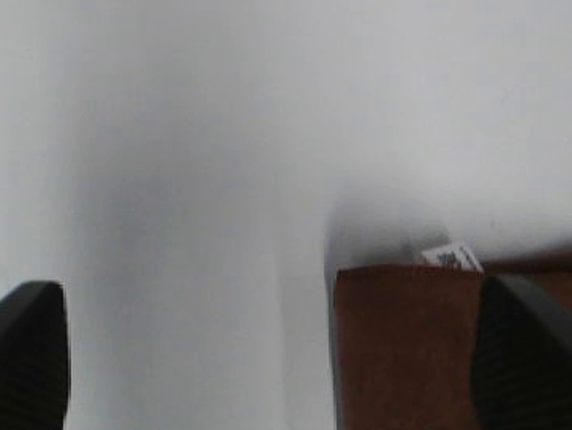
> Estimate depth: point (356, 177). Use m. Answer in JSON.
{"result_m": 0.351}
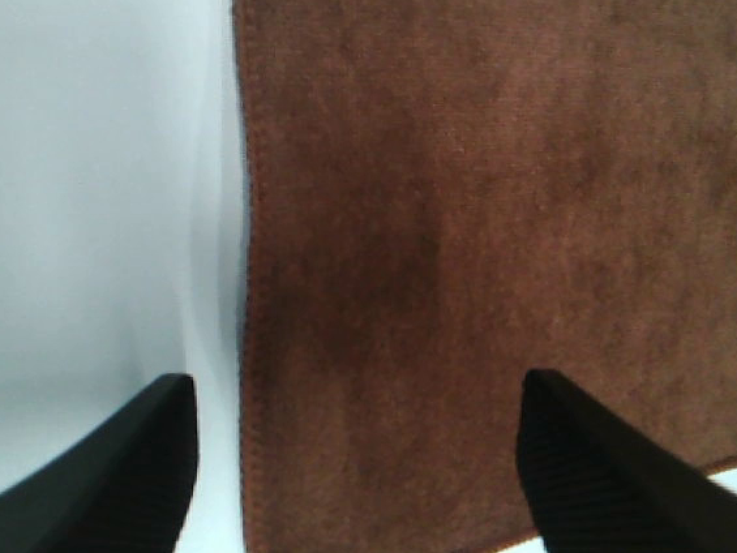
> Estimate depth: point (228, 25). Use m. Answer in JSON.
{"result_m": 0.125}
